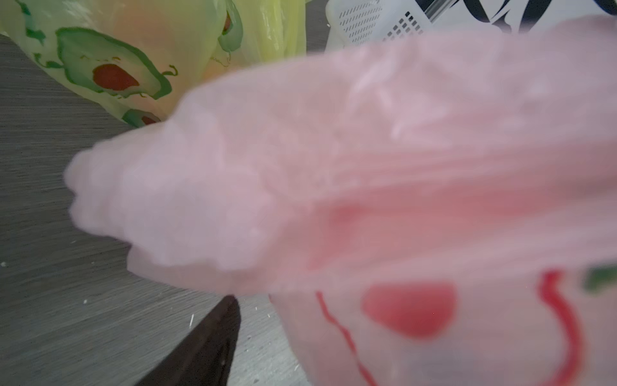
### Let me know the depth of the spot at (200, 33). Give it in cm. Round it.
From the lens, the spot at (200, 33) is about 13 cm away.

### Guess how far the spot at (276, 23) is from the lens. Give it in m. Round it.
The camera is separated from the spot at (276, 23) by 0.18 m.

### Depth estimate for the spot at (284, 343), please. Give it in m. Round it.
The range from the camera to the spot at (284, 343) is 0.23 m.

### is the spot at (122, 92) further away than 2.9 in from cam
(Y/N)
Y

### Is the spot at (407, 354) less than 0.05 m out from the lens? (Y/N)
N

